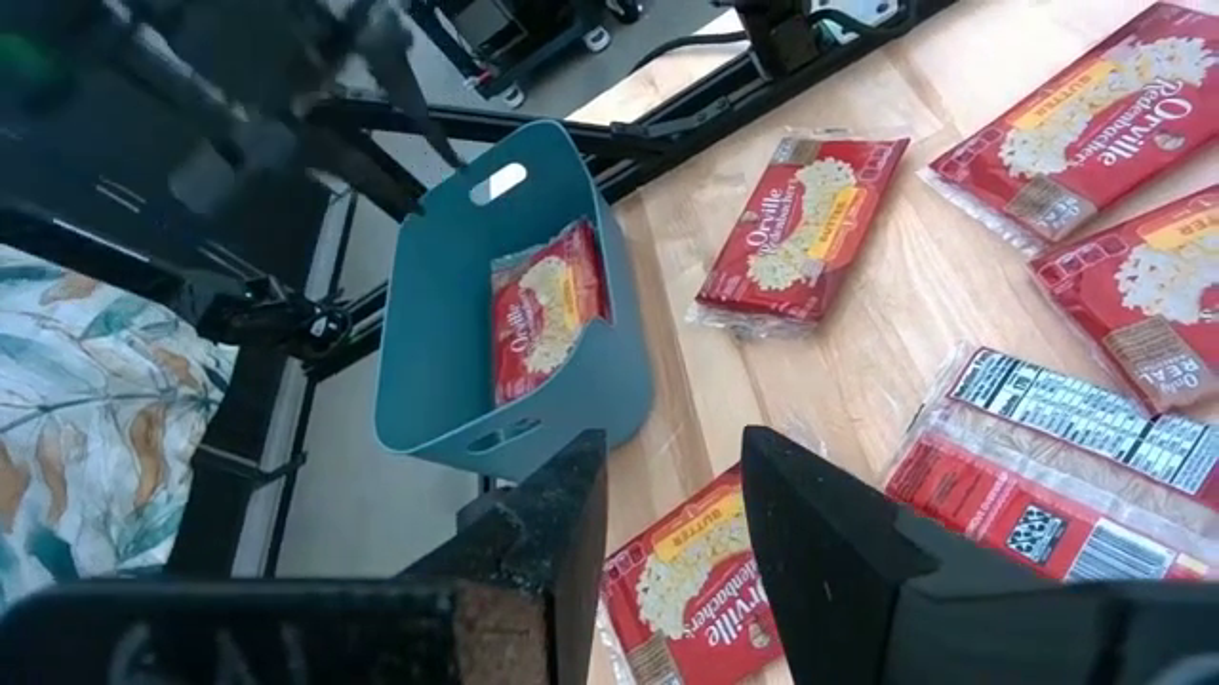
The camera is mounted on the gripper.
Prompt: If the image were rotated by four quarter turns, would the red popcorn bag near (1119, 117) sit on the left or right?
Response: right

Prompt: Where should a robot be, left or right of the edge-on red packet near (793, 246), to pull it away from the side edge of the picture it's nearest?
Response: left

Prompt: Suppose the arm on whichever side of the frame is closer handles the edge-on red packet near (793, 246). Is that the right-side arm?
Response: yes

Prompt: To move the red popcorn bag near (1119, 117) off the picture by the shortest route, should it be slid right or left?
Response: right

